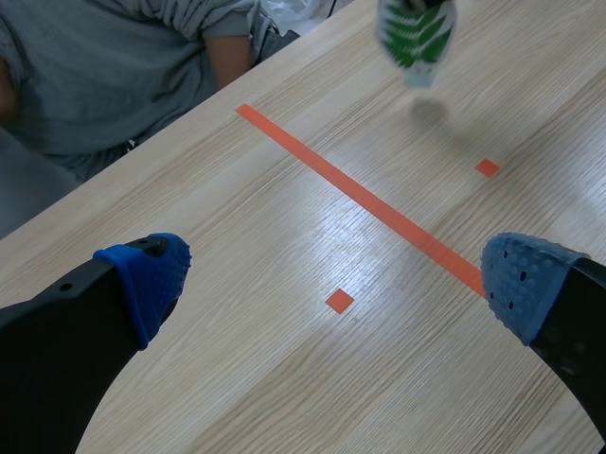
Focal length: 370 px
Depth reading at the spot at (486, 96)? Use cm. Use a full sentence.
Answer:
Along the camera's viewing axis, the spot at (486, 96) is 45.7 centimetres out.
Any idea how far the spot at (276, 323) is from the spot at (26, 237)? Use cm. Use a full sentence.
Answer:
The direct distance between the spot at (276, 323) and the spot at (26, 237) works out to 38.7 centimetres.
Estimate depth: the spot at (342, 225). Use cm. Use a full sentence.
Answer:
As far as I can tell, the spot at (342, 225) is 39.9 centimetres from the camera.
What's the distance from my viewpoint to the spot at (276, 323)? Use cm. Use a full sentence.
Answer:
In this image, the depth of the spot at (276, 323) is roughly 35.5 centimetres.
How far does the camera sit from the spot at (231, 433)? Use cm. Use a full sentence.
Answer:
Measured from the camera, the spot at (231, 433) is 31.1 centimetres away.
